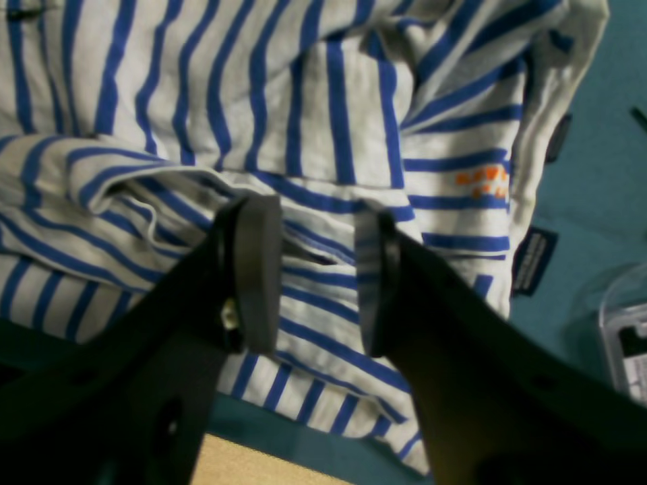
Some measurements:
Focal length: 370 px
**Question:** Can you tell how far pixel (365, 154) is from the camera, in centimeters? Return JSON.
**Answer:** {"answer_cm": 12.6}

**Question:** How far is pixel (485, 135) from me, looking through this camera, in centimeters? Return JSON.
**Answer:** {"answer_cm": 15.0}

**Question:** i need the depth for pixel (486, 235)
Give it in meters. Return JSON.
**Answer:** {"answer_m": 0.149}

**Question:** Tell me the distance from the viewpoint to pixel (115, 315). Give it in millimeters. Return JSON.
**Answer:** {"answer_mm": 175}

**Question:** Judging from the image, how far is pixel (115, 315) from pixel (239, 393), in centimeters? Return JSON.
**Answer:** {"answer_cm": 7.1}

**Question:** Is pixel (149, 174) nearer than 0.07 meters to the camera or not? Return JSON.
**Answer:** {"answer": false}

